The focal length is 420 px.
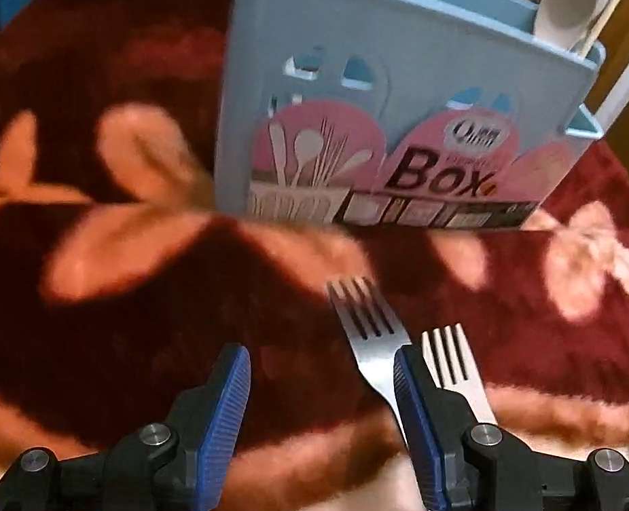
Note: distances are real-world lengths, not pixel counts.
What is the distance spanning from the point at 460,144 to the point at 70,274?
0.539 ft

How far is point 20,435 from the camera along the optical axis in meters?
0.10

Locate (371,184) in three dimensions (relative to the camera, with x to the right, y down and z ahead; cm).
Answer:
(2.4, -3.0, 17.6)

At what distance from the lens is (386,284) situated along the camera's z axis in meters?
0.18

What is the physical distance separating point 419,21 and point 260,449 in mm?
147

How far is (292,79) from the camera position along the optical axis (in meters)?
0.13

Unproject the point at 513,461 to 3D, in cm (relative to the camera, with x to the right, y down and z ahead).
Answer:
(3.8, 4.0, 6.7)

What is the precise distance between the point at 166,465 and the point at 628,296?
0.906ft

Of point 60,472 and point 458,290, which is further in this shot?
point 458,290

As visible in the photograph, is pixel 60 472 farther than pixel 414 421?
No

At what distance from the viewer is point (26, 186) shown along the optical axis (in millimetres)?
179

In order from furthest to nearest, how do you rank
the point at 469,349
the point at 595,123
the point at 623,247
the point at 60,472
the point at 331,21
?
the point at 623,247 > the point at 595,123 > the point at 469,349 > the point at 331,21 > the point at 60,472

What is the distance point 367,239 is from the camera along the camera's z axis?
193 millimetres

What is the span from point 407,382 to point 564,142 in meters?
0.15

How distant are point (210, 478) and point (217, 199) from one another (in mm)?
136

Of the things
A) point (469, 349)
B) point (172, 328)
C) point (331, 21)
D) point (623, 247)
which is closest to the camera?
point (331, 21)

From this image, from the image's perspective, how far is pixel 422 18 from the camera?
11.5 centimetres

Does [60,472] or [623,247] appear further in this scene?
[623,247]

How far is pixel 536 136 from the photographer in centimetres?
16.4

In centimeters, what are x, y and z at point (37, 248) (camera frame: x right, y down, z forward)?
(-11.5, -0.2, 14.6)

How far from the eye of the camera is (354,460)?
13.1 centimetres

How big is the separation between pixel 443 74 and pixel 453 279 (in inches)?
3.79

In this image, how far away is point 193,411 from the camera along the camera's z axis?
0.09 meters
